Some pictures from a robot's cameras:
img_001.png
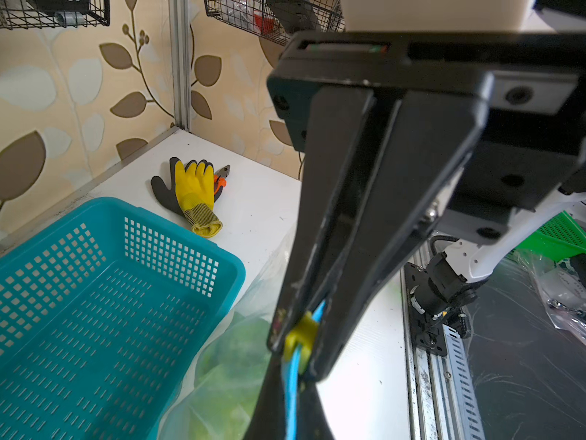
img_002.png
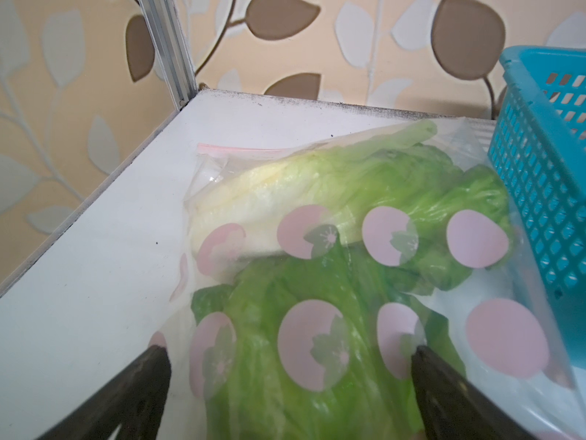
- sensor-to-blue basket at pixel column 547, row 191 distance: 16.3 centimeters
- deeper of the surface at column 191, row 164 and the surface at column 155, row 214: the surface at column 191, row 164
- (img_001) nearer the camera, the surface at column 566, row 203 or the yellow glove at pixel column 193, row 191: the surface at column 566, row 203
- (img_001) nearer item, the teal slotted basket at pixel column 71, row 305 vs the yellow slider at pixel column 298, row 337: the yellow slider
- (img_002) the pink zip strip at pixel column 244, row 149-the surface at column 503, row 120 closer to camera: the surface at column 503, row 120
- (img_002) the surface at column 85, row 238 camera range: 22.3 centimeters
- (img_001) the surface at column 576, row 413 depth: 48.2 centimeters
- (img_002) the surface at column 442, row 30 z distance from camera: 31.9 centimeters
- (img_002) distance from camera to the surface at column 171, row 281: 19.9 centimeters
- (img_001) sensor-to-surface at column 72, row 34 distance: 40.8 centimeters
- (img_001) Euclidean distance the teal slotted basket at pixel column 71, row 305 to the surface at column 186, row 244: 18.6 centimeters
